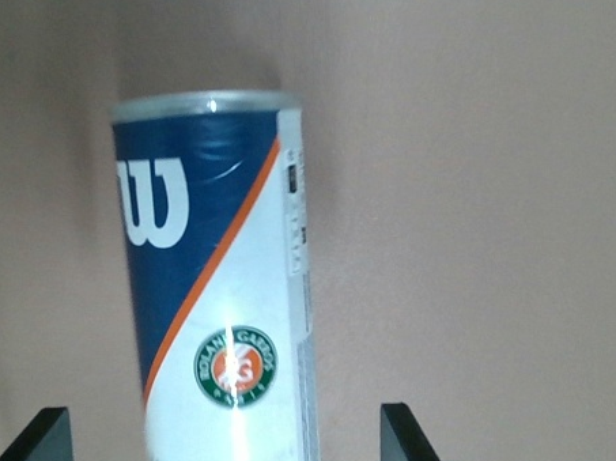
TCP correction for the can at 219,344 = 0 cm left, then 2 cm up
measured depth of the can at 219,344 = 16 cm
